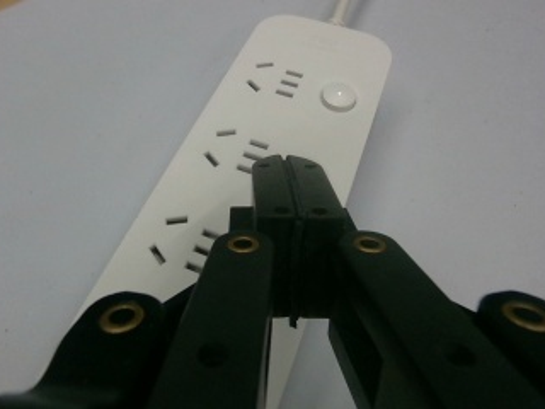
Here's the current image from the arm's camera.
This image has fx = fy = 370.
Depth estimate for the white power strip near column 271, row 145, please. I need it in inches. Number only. 5.9
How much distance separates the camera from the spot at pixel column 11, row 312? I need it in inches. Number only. 5.6
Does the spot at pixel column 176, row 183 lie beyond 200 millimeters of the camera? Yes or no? No
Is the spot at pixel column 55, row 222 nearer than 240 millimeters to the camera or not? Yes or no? Yes
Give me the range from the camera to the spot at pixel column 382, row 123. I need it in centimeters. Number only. 19.7
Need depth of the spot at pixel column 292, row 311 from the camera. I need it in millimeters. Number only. 87
